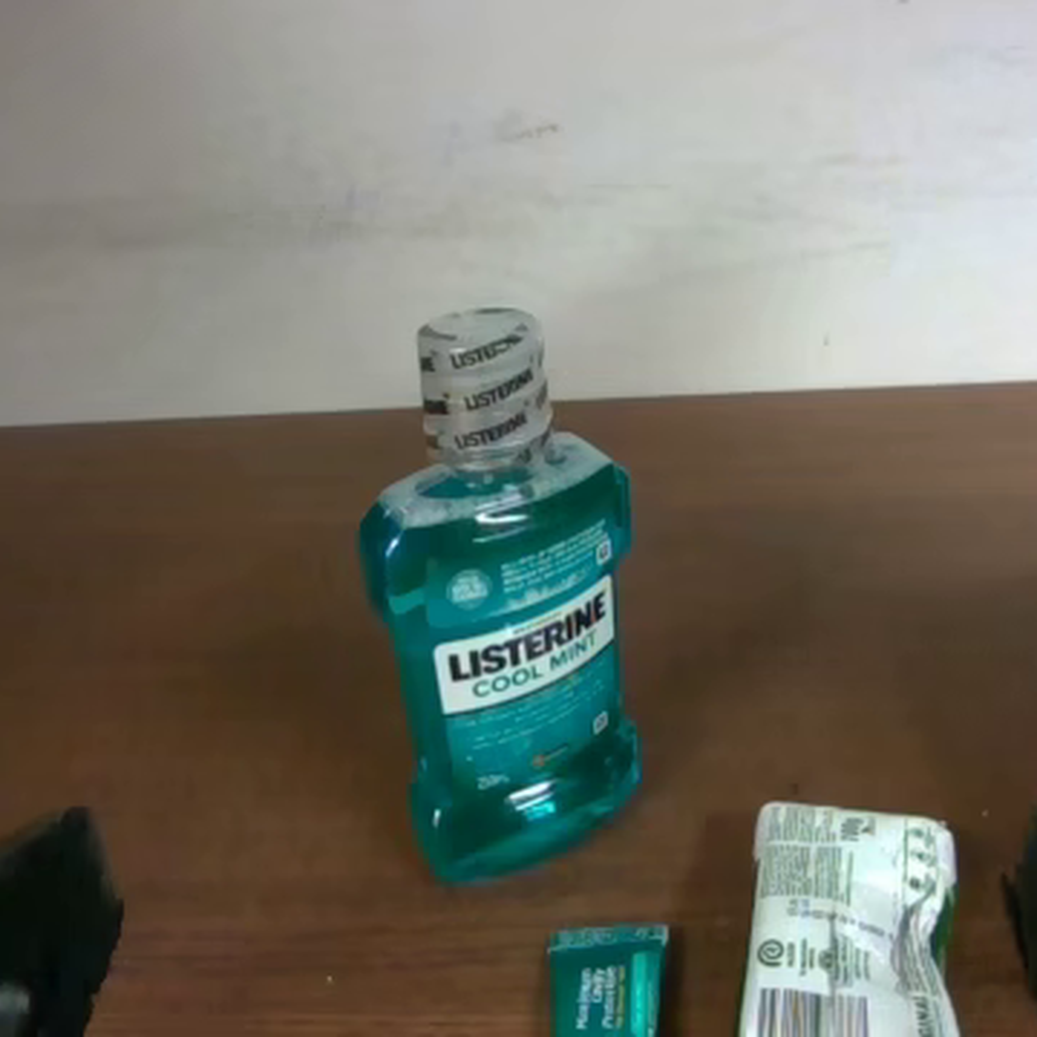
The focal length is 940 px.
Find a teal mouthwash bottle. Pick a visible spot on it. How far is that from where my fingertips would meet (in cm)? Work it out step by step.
Where the fingertips would meet: at (560, 851), depth ≈ 9.5 cm
Teal mouthwash bottle: at (494, 537), depth ≈ 23.8 cm
Forward = object depth − fingertip depth = 23.8 − 9.5 = 14.3 cm
Right of the fingertips ≈ -1.8 cm
Down from the fingertips ≈ -2.9 cm
Distance = √(forward² + right² + down²) = √(14.3² + (-1.8)² + (-2.9)²) = 14.7 cm
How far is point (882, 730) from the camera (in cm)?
34.6
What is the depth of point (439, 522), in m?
0.23
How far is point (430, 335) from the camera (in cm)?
22.7
